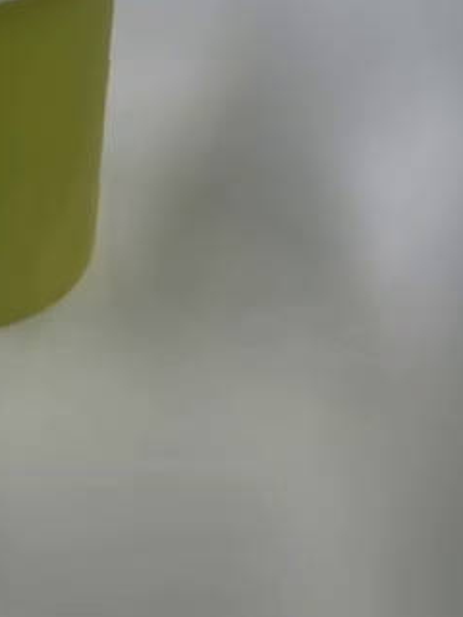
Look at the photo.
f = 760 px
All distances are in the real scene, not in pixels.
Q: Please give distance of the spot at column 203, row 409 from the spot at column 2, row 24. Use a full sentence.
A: The distance from the spot at column 203, row 409 to the spot at column 2, row 24 is 243 millimetres.
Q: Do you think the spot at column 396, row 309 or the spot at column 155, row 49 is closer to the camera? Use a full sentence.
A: Checking the spot at column 396, row 309 against the spot at column 155, row 49, the one with less depth is the spot at column 396, row 309.
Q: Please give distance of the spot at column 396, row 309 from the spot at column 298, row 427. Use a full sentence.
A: Measured point to point, the spot at column 396, row 309 and the spot at column 298, row 427 are 125 millimetres apart.
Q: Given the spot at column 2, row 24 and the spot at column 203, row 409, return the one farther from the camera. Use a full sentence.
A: Between the spot at column 203, row 409 and the spot at column 2, row 24, the one that lies farther from the camera is the spot at column 203, row 409.
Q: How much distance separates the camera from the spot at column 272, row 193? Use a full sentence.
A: As far as I can tell, the spot at column 272, row 193 is 600 millimetres from the camera.
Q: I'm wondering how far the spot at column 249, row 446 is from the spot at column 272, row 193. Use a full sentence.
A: Measured point to point, the spot at column 272, row 193 and the spot at column 249, row 446 are 221 millimetres apart.
